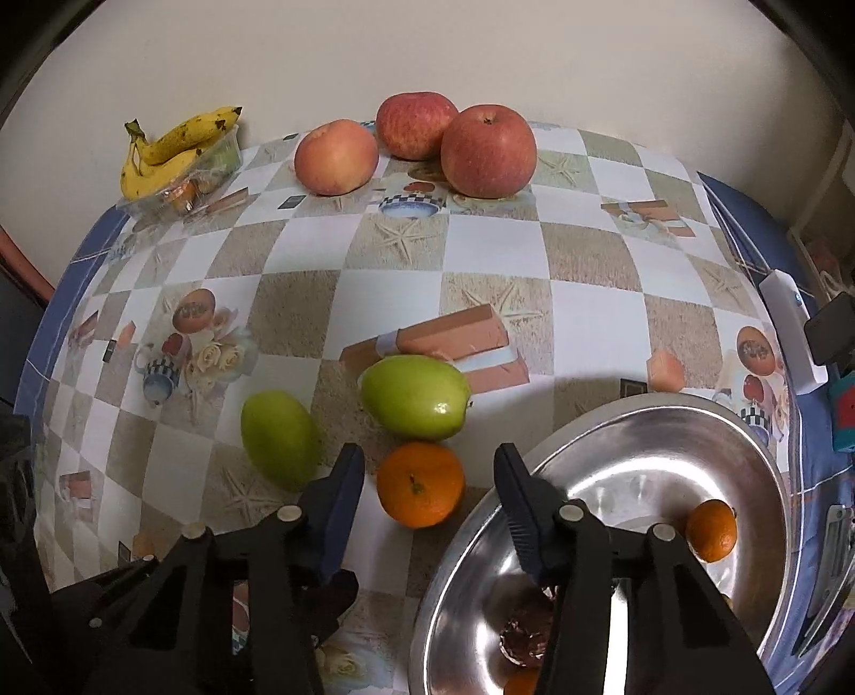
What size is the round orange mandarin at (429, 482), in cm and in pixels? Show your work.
Real size ≈ 3.9 cm
Opposite edges: (377, 494), (464, 475)
Size in pixels = √((464 − 377)² + (494 − 475)²) = 89 px
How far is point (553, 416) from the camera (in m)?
0.166
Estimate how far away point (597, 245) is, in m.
0.202
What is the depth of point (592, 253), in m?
0.198
